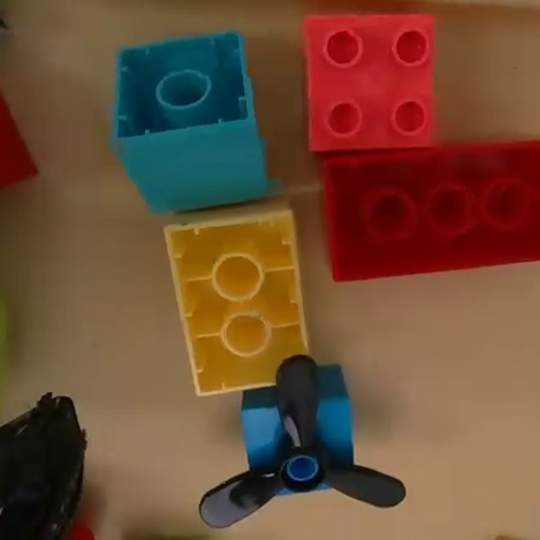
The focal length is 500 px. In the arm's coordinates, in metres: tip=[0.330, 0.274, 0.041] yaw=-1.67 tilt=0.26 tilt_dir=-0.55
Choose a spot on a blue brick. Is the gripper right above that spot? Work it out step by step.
Blue brick: pixel (189, 147)
Where the gripper would land: (301, 330)
Gap right in the picture ≈ -0.026 m
Gap up in the picture ≈ 0.051 m
Picture right, in the arm's axes = (cos(yaw), sin(yaw)) = (cos(-1.67), sin(-1.67)) = (-0.099, -0.995)
Picture up, in the arm's axes = (-sin(yaw), cos(yaw)) = (0.995, -0.099)
Move = gap right · picture right + gap up · picture up = -0.026 · (-0.099, -0.995) + 0.051 · (0.995, -0.099) = (0.053, 0.021) m
New position = tip + move = (0.330, 0.274) + (0.053, 0.021) = (0.383, 0.295) m
Distance to move = √(0.053² + 0.021²) = 0.057 m
Lined up (within 0.02 m)? 0.057 ≥ 0.02, so no
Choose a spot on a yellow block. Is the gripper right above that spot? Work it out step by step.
Yellow block: pixel (234, 257)
Where the gripper would land: (301, 330)
Gap right in the picture ≈ -0.018 m
Gap up in the picture ≈ 0.021 m
Picture right, in the arm's axes = (cos(yaw), sin(yaw)) = (cos(-1.67), sin(-1.67)) = (-0.099, -0.995)
Picture up, in the arm's axes = (-sin(yaw), cos(yaw)) = (0.995, -0.099)
Move = gap right · picture right + gap up · picture up = -0.018 · (-0.099, -0.995) + 0.021 · (0.995, -0.099) = (0.023, 0.016) m
New position = tip + move = (0.330, 0.274) + (0.023, 0.016) = (0.353, 0.290) m
Distance to move = √(0.023² + 0.016²) = 0.028 m
Lined up (within 0.02 m)? 0.028 ≥ 0.02, so no
